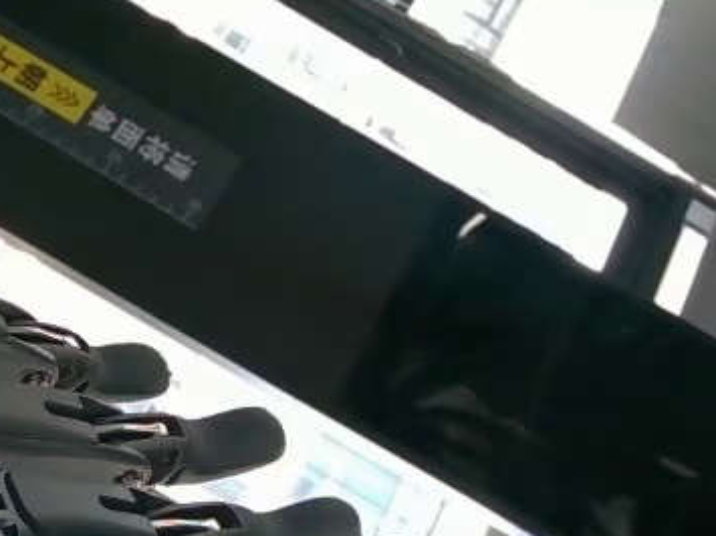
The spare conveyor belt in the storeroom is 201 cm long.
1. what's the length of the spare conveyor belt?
The spare conveyor belt is 201 cm long.
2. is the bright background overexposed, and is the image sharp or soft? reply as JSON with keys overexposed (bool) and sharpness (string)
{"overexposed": true, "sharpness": "soft"}
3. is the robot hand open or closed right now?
The hand looks open, with the visible fingers extended.
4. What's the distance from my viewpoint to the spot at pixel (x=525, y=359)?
I'd estimate 45.6 cm.
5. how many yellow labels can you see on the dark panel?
There is one yellow label on the dark panel.
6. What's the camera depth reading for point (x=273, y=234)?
Point (x=273, y=234) sits about 44.1 cm away.
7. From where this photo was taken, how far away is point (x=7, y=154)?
The camera is 42.0 cm from point (x=7, y=154).
